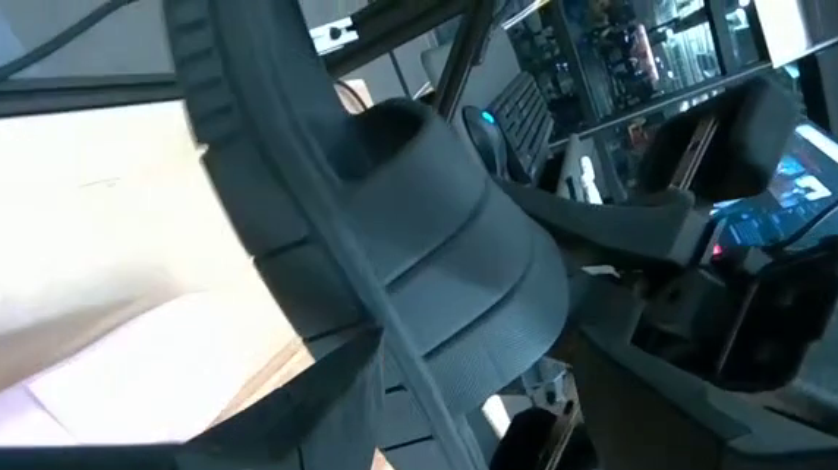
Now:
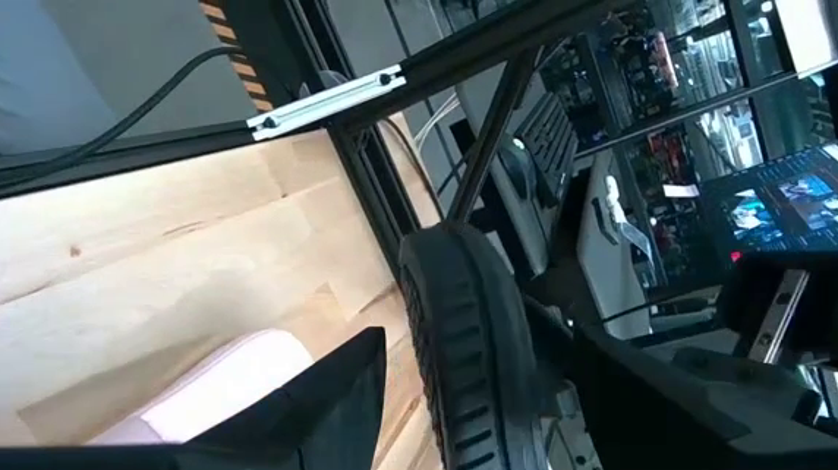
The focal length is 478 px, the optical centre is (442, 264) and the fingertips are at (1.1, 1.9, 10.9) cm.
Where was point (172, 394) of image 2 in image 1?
[70, 362]
